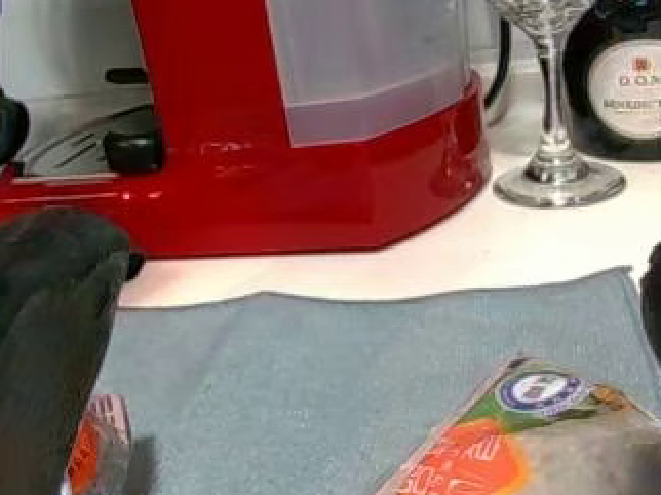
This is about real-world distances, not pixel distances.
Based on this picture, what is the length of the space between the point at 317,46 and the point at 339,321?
121mm

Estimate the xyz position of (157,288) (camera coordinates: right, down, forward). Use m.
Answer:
(-0.081, 0.018, 0.386)

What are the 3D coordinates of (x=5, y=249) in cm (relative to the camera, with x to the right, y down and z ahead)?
(-3.2, 0.0, 8.0)

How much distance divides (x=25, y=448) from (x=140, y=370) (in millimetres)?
235

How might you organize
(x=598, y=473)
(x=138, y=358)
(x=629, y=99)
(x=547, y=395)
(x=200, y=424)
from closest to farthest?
(x=598, y=473), (x=547, y=395), (x=200, y=424), (x=138, y=358), (x=629, y=99)

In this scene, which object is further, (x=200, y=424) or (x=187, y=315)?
(x=187, y=315)

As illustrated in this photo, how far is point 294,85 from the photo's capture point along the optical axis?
36.2cm

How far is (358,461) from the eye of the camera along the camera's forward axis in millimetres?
233

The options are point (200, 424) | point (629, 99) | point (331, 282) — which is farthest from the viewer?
point (629, 99)

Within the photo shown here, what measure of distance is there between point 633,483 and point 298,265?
0.832 feet

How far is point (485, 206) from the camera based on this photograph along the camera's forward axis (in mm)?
413

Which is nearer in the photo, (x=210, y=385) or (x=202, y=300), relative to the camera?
(x=210, y=385)

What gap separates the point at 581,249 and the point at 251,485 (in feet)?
0.609

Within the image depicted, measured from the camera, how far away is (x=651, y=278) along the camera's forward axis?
4.05 inches

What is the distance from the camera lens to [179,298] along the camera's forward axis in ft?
1.214

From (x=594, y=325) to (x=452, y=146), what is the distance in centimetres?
14.0

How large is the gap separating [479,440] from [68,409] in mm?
106

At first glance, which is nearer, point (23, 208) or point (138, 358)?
point (138, 358)

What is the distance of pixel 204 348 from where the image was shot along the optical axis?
31.4 centimetres

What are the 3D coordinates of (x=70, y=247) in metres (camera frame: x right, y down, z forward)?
(-0.027, 0.000, 0.087)

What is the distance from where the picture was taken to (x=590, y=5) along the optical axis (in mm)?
380

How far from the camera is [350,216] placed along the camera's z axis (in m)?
0.381

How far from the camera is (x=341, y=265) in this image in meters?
0.376
